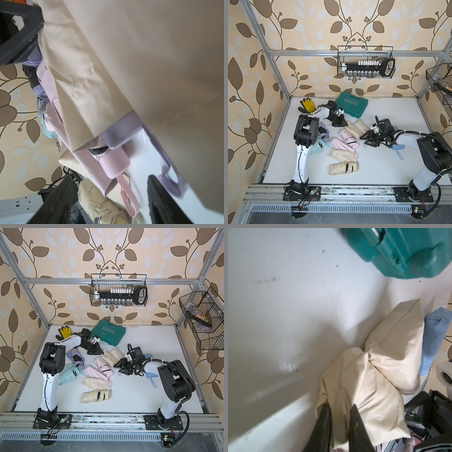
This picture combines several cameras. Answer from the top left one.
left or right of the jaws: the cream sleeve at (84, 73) left
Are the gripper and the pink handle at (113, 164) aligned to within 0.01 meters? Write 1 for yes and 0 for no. 0
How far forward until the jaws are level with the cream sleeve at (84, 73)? 0.029 meters.
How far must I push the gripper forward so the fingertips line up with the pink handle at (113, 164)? About 0.036 meters, forward only.
